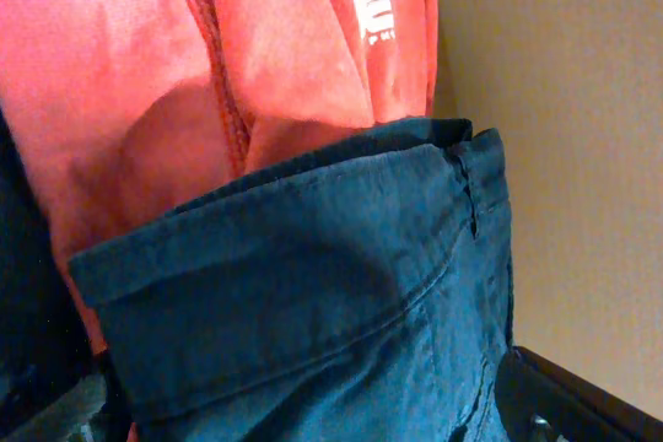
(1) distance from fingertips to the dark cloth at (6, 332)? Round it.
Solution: About 7cm straight-line.
